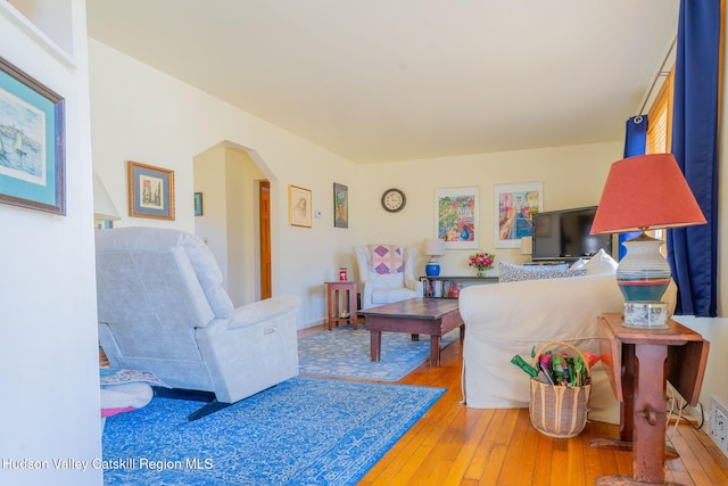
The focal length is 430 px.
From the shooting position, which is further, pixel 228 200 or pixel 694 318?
pixel 228 200

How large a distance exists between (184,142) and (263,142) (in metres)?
1.14

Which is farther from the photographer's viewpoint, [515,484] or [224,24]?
[224,24]

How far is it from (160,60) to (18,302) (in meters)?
2.83

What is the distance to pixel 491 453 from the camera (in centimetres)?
185

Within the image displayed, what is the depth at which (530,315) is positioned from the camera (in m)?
2.34

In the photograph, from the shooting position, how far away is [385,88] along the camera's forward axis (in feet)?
12.3

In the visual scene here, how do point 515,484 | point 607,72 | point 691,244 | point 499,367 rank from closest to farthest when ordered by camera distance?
1. point 515,484
2. point 691,244
3. point 499,367
4. point 607,72

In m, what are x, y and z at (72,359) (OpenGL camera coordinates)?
(-0.79, -0.31, -1.15)

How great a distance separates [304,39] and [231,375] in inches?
86.0

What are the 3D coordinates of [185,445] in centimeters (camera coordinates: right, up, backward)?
(-81, -92, -194)

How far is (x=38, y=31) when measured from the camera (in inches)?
41.1

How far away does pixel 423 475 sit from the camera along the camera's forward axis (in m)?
1.67

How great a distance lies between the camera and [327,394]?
8.70 feet

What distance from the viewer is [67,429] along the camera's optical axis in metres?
1.12

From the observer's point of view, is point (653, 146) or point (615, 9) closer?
point (615, 9)

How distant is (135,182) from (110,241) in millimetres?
1329

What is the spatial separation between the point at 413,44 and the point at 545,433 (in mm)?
2523

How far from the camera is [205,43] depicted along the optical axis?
9.67 feet

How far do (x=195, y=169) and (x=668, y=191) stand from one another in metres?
5.59

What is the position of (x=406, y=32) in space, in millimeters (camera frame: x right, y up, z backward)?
(280, 1382, -2809)

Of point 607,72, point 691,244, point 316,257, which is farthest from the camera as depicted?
point 316,257

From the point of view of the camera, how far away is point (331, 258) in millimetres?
6086
